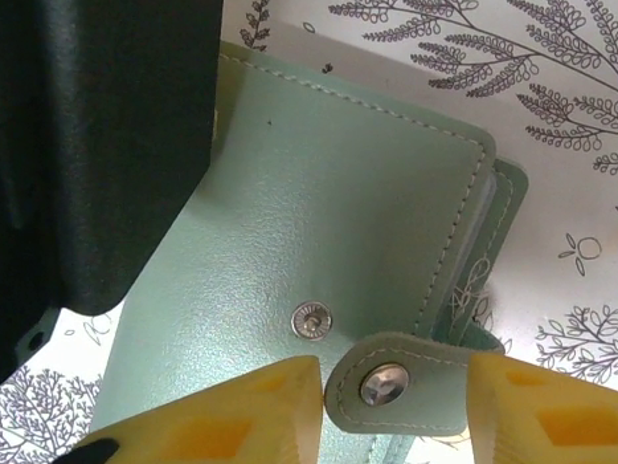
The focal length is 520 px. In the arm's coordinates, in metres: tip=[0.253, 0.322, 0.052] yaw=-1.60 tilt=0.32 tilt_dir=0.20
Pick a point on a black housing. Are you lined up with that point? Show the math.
Black housing: at (65, 127)
Where the gripper would land: (396, 361)
Offset right in the picture: about -0.040 m
Offset up in the picture: about 0.047 m
Picture right, in the arm's axes = (cos(yaw), sin(yaw)) = (cos(-1.60), sin(-1.60)) = (-0.029, -1.000)
Picture up, in the arm's axes = (-sin(yaw), cos(yaw)) = (1.000, -0.029)
Move = offset right * picture right + offset up * picture up = -0.040 * (-0.029, -1.000) + 0.047 * (1.000, -0.029) = (0.048, 0.039) m
Goal = tip + move = (0.253, 0.322) + (0.048, 0.039) = (0.301, 0.361) m
Distance to move = sqrt(0.048^2 + 0.039^2) = 0.062 m
Lined up (within 0.02 m)? 0.062 >= 0.02, so no
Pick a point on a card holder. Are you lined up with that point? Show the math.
Card holder: at (344, 220)
Where the gripper would land: (396, 361)
Offset right in the picture: about -0.012 m
Offset up in the picture: about 0.026 m
Picture right, in the arm's axes = (cos(yaw), sin(yaw)) = (cos(-1.60), sin(-1.60)) = (-0.029, -1.000)
Picture up, in the arm's axes = (-sin(yaw), cos(yaw)) = (1.000, -0.029)
Move = offset right * picture right + offset up * picture up = -0.012 * (-0.029, -1.000) + 0.026 * (1.000, -0.029) = (0.026, 0.011) m
Goal = tip + move = (0.253, 0.322) + (0.026, 0.011) = (0.279, 0.333) m
Distance to move = sqrt(0.026^2 + 0.011^2) = 0.028 m
Lined up (within 0.02 m)? 0.028 >= 0.02, so no
